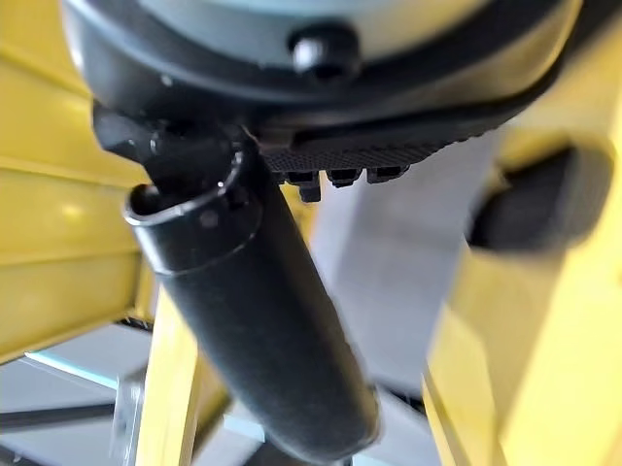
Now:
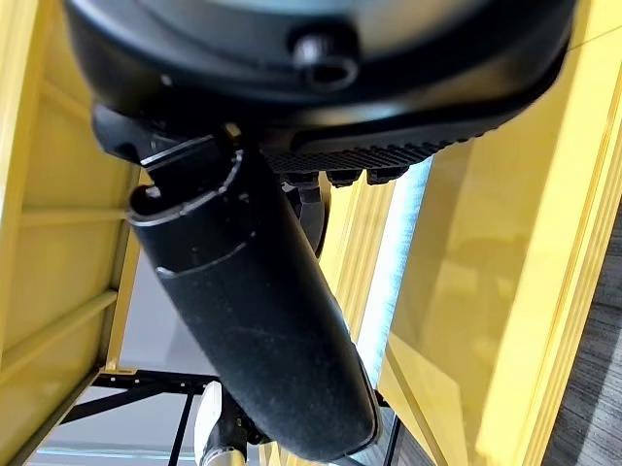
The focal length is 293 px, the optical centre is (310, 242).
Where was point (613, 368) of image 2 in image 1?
out of view
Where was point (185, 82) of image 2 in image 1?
on the gripper
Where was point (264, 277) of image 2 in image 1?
on the gripper
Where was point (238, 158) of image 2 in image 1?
on the gripper
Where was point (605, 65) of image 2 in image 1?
out of view
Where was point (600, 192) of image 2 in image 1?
out of view
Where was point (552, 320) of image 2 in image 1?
out of view
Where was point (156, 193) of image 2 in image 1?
on the gripper
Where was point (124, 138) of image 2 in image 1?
on the gripper
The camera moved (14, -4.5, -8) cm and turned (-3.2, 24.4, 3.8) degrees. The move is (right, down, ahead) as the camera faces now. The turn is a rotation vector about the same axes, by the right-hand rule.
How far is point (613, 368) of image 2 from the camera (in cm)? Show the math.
In image 1: out of view, so can't triangulate
Depth ≈ 53.3 cm
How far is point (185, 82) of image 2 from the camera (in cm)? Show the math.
In image 1: it moves with the camera, so can't triangulate
Depth ≈ 4.9 cm
